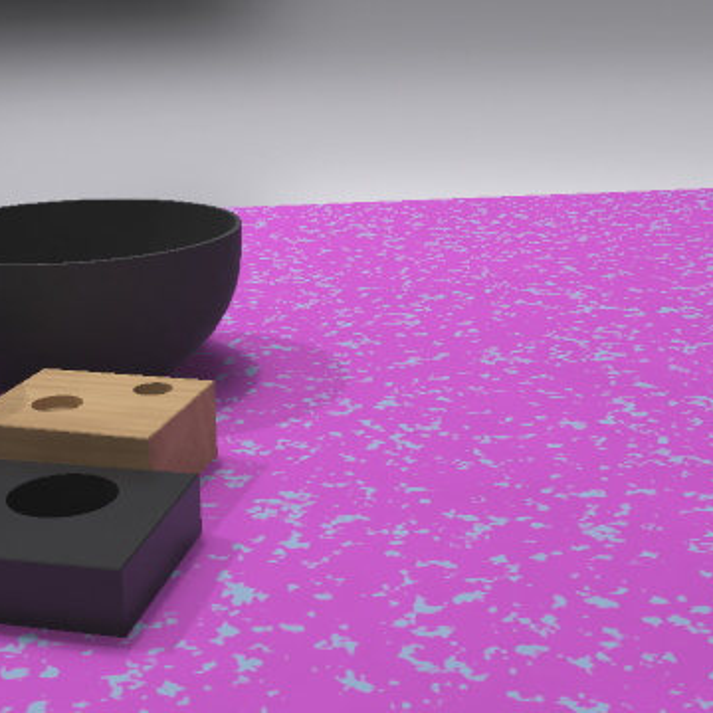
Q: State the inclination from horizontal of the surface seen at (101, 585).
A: 90°
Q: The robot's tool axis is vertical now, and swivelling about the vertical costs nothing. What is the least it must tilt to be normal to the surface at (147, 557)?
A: 89°
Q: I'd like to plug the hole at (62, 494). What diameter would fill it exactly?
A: 3.7 centimetres
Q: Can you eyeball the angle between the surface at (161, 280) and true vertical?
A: 4°
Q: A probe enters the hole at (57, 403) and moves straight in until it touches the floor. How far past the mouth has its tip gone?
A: 0.5 centimetres
